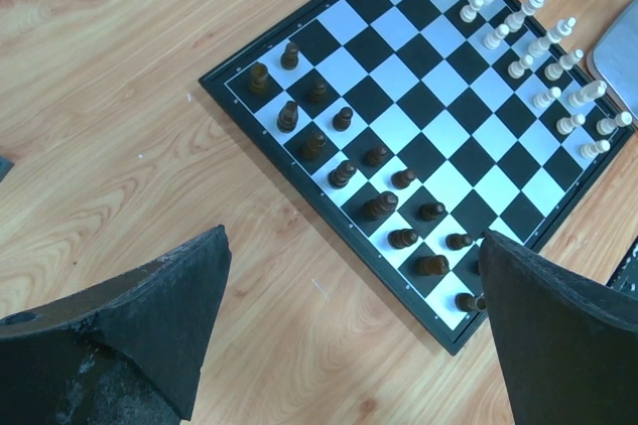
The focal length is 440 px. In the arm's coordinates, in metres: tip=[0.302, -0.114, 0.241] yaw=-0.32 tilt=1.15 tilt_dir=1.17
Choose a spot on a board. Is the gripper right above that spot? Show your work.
Board: pixel (407, 67)
Spot straight below the gripper: (298, 274)
Error right in the image: about 0.092 m
Error up in the image: about 0.194 m
Image right, in the arm's axes = (cos(yaw), sin(yaw)) = (cos(-0.32), sin(-0.32)) = (0.949, -0.315)
Image up, in the arm's axes = (-sin(yaw), cos(yaw)) = (0.315, 0.949)
Move = error right * image right + error up * image up = 0.092 * (0.949, -0.315) + 0.194 * (0.315, 0.949) = (0.148, 0.155) m
New position = tip + move = (0.302, -0.114) + (0.148, 0.155) = (0.450, 0.041) m
Distance to move = sqrt(0.148^2 + 0.155^2) = 0.214 m
Lined up (within 0.02 m)? 0.214 >= 0.02, so no
